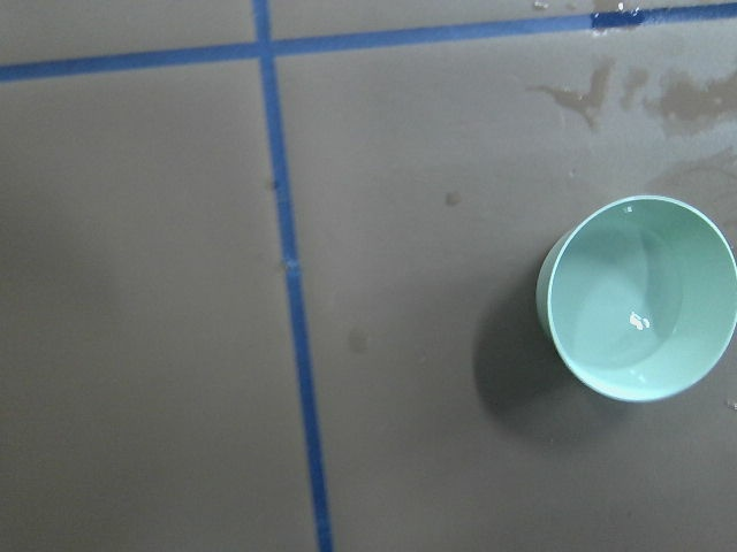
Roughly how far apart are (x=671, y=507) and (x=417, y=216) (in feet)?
0.871

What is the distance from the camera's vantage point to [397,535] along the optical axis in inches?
13.61

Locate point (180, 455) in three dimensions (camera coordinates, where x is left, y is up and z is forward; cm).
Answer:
(11.6, -10.9, 32.9)

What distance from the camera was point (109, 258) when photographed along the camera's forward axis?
1.051ft

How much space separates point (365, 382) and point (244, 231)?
0.396 ft

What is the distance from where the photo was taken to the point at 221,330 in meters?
0.329

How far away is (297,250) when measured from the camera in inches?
13.07

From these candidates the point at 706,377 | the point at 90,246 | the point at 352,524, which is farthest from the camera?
the point at 706,377

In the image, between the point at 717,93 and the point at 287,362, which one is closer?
the point at 287,362

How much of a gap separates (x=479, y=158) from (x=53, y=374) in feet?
0.960

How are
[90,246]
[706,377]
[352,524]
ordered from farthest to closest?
[706,377], [352,524], [90,246]

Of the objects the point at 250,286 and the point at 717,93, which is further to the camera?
the point at 717,93

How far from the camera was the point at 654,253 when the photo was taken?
13.80 inches

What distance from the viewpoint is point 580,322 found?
1.144 ft

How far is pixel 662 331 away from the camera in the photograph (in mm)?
349

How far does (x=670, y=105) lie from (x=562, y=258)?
0.415 feet

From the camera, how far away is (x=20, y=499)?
32.0 centimetres

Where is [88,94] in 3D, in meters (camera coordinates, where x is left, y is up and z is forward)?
(0.166, 0.109, 0.315)

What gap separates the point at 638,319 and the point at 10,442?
0.398 m

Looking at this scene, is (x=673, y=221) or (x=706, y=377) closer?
(x=673, y=221)

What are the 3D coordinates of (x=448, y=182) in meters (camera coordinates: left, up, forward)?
(-0.050, 0.062, 0.340)

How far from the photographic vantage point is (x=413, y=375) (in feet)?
1.125

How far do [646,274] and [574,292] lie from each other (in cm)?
5.1
